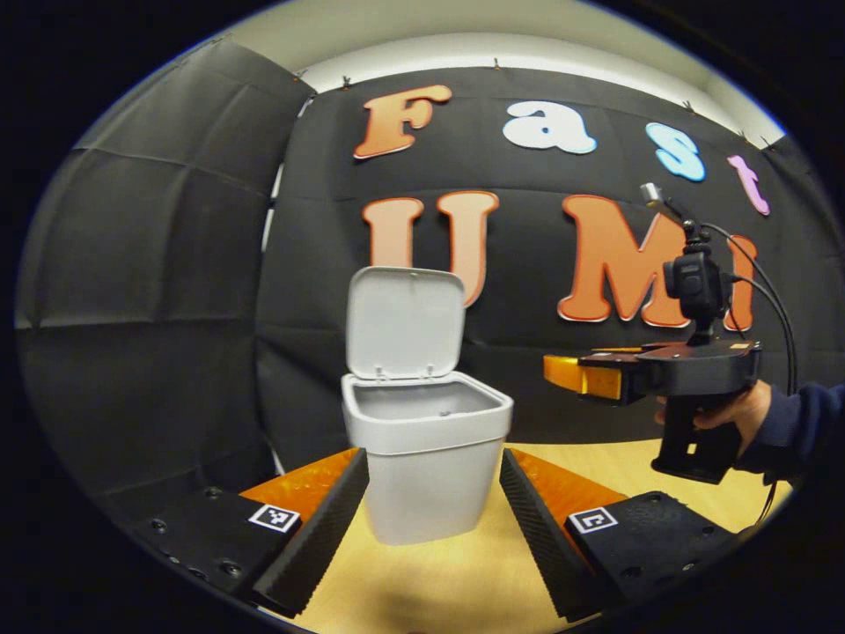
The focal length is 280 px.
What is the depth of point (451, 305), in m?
0.523
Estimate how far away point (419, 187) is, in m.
0.669
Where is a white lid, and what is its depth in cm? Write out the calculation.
Position in the image: (405, 318)
Endpoints: (347, 321), (462, 325)
Size in the image = √((462 − 347)² + (325 − 321)²) = 115 px
Physical size ≈ 21.4 cm
Distance from the camera = focal length × physical size / size in the image = 280 × 21.4 / 115 = 52.1 cm
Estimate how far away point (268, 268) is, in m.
0.729
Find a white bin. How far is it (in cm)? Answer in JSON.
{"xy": [413, 421], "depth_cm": 31.2}
